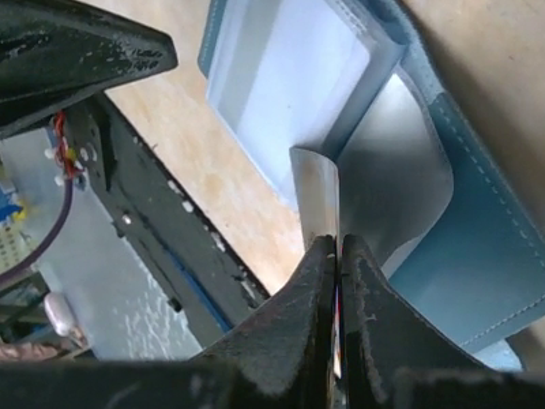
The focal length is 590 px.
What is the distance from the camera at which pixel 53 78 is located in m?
0.185

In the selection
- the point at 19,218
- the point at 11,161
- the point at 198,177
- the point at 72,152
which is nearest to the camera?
the point at 198,177

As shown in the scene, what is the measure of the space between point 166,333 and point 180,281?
0.331 feet

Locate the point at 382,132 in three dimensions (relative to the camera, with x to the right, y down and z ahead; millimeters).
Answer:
(32, -21, 167)

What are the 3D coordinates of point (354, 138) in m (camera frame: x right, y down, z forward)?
(0.026, -0.020, 0.178)

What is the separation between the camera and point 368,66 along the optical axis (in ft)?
0.517

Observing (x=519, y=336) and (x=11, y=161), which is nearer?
(x=519, y=336)

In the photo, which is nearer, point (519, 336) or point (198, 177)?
point (519, 336)

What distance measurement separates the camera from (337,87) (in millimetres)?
172

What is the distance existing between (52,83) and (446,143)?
0.119m

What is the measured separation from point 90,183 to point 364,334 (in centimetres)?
44.7

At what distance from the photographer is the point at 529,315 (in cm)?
14.6

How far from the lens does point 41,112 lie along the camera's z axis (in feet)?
0.621

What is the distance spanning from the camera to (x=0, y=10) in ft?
0.527

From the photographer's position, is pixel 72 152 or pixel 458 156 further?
pixel 72 152

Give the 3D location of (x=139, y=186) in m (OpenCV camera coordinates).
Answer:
(-0.087, -0.013, 0.410)

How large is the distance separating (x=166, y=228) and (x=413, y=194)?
258mm

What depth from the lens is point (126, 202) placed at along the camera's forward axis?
440 mm

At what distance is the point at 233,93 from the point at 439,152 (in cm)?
9.7

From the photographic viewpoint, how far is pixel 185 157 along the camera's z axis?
0.331 m

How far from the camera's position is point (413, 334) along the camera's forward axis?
84 mm

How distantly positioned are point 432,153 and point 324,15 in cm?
4.9

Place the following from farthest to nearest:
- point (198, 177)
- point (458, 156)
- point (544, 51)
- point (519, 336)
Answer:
point (198, 177) > point (519, 336) > point (458, 156) > point (544, 51)
